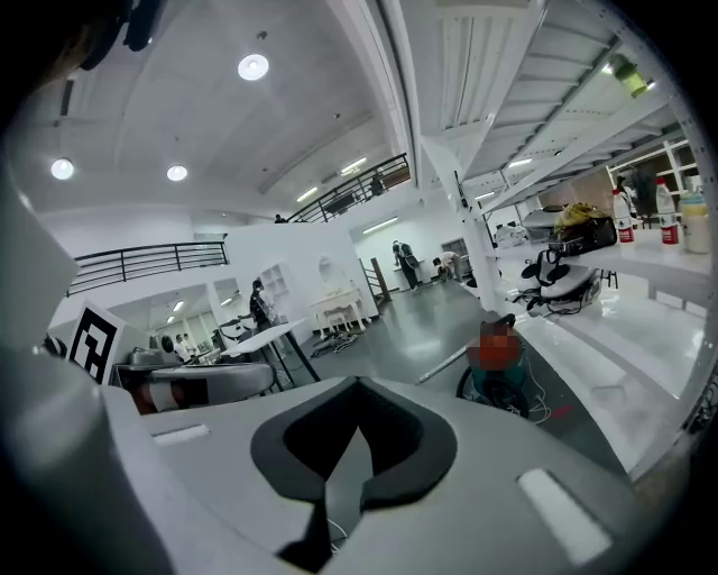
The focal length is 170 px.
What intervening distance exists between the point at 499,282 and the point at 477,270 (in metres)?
0.300

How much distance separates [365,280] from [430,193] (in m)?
3.348

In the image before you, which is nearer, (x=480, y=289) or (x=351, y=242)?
(x=480, y=289)

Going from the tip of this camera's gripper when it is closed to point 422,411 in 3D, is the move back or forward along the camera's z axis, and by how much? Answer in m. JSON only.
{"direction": "back", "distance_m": 0.047}

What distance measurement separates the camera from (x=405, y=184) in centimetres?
400.8

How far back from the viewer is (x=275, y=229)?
3700 millimetres

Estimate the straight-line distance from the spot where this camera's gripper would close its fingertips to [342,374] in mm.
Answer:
1914

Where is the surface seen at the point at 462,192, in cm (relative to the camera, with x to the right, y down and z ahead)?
(115.8, -111.2, 156.4)

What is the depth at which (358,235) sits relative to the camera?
558.0 centimetres

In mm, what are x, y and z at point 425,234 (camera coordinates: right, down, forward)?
(2090, -1817, 4971)

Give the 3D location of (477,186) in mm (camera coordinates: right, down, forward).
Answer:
(3856, -3430, 4351)

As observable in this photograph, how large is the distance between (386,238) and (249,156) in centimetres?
531.5

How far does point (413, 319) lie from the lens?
268.9 centimetres

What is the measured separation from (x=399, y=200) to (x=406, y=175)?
2.464ft

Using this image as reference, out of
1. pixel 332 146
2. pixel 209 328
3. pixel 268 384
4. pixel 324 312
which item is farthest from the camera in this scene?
pixel 332 146

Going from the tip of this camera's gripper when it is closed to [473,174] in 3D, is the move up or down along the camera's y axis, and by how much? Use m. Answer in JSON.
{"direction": "up", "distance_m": 1.276}

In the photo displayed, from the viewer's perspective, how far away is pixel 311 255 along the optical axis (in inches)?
140.78

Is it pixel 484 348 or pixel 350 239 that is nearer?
pixel 484 348

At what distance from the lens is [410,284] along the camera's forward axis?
4.670 meters

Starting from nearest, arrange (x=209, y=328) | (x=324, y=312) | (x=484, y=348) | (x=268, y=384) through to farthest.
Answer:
(x=268, y=384) → (x=484, y=348) → (x=324, y=312) → (x=209, y=328)

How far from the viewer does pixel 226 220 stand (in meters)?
4.772

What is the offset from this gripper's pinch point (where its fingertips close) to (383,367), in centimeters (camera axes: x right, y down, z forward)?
(25.5, 73.7, 156.4)

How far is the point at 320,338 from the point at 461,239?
4.894 m

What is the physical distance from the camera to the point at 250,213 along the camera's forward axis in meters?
5.393

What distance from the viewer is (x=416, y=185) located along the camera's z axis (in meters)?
3.934

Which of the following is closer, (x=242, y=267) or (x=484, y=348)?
(x=484, y=348)

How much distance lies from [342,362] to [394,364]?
0.734 m
